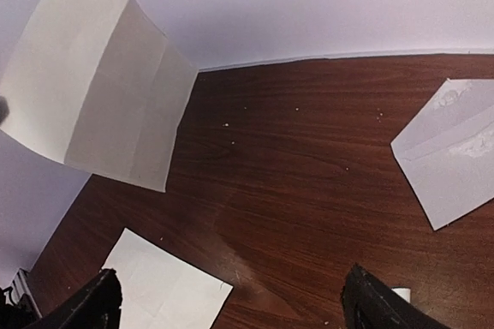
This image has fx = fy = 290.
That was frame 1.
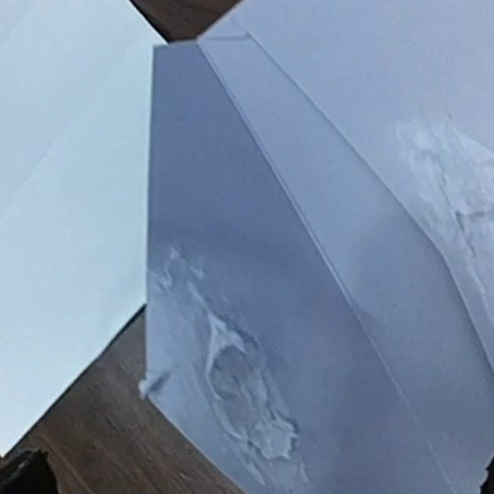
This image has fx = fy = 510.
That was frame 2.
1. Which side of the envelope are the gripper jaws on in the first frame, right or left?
Left
